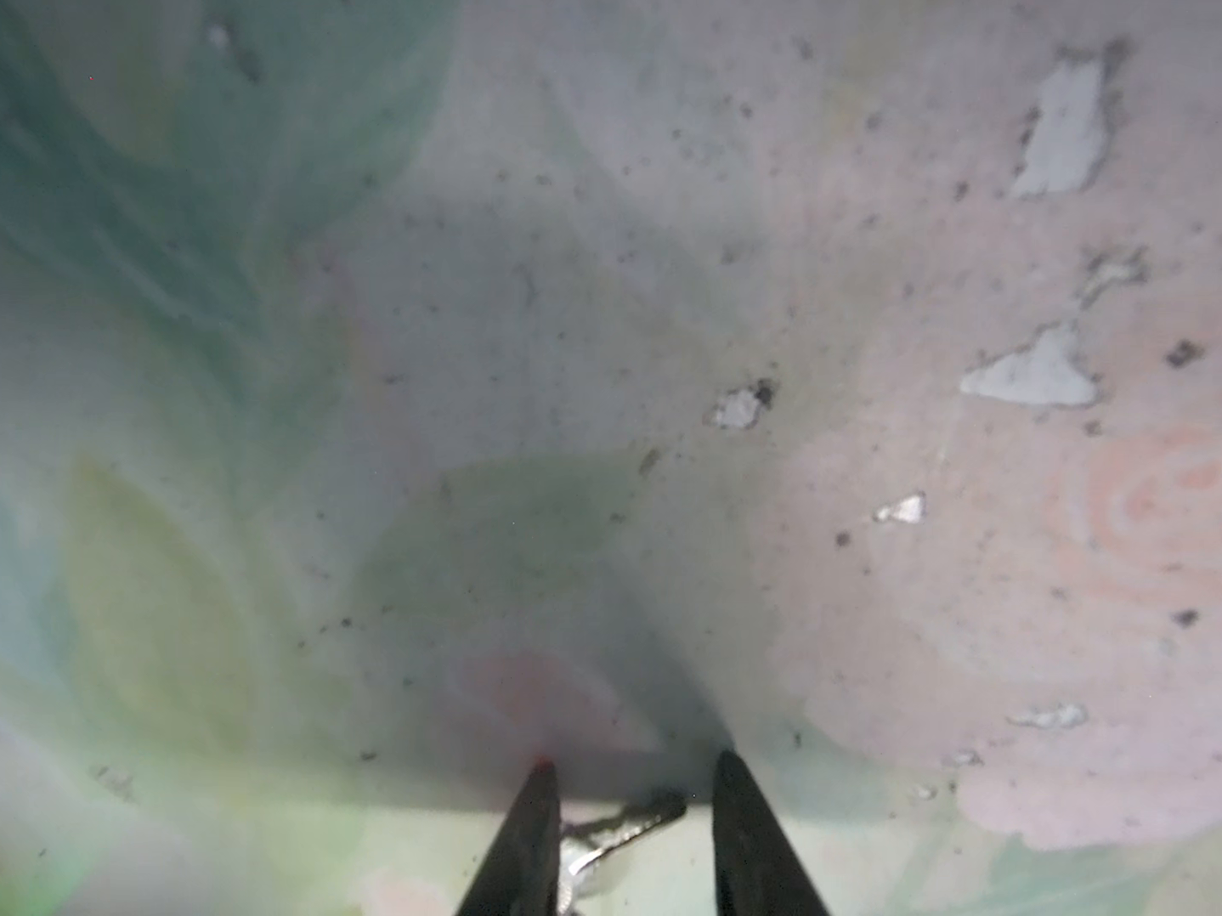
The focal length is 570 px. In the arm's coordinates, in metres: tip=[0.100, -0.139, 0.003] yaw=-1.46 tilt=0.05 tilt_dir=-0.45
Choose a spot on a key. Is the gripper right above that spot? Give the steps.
Key: pixel (619, 827)
Going straight down, the gripper lands at: (626, 778)
Offset right in the image ≈ -0.001 m
Offset up in the image ≈ -0.011 m
Image right, in the arm's axes = (cos(yaw), sin(yaw)) = (cos(-1.46), sin(-1.46)) = (0.111, -0.994)
Image up, in the arm's axes = (-sin(yaw), cos(yaw)) = (0.994, 0.111)
Move = offset right × image right + offset up × image up = -0.001 × (0.111, -0.994) + (-0.011) × (0.994, 0.111) = (-0.011, 0.000) m
New position = tip + move = (0.100, -0.139) + (-0.011, 0.000) = (0.089, -0.139) m
Length of the move = √((-0.011)² + 0.000²) = 0.011 m
Lined up (within 0.02 m)? 0.011 < 0.02, so yes
